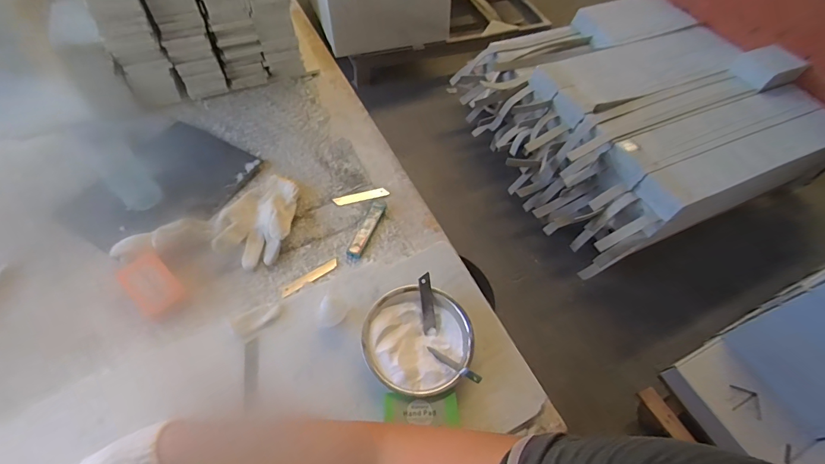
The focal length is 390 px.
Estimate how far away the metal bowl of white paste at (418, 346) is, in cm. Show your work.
Opposite edges: (361, 340), (474, 340)
Actual size: about 16.1 cm
Size in pixels = 474 - 361 = 113 px
Distance from the camera = focal length * actual size / size in pixels = 390 * 16.1 / 113 = 55.6 cm
